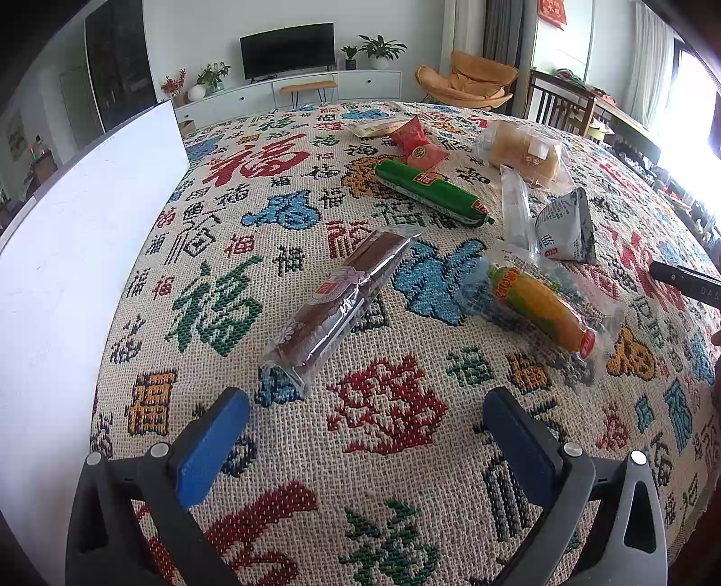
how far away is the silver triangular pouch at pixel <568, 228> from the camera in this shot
approx. 140 mm

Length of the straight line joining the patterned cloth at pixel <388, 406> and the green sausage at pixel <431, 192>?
approx. 139 mm

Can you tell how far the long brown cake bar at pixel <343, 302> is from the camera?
approx. 121 mm

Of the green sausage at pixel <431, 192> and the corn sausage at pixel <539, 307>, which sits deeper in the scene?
the green sausage

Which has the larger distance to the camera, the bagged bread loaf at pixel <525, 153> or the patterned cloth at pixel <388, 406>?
the bagged bread loaf

